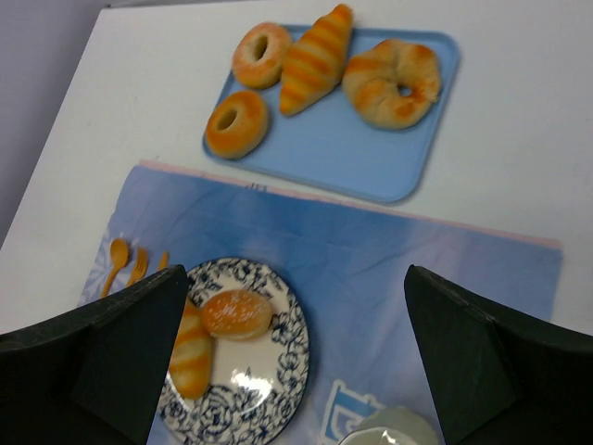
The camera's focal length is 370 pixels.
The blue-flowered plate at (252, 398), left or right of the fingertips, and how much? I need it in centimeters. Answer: 5 centimeters left
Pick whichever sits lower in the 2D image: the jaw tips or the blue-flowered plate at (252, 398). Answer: The blue-flowered plate at (252, 398)
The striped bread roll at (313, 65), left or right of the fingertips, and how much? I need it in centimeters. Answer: 2 centimeters right
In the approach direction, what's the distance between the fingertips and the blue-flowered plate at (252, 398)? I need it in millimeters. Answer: 33 millimeters
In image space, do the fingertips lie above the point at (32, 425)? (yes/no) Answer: Yes
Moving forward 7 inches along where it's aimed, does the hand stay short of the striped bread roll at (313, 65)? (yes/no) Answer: Yes
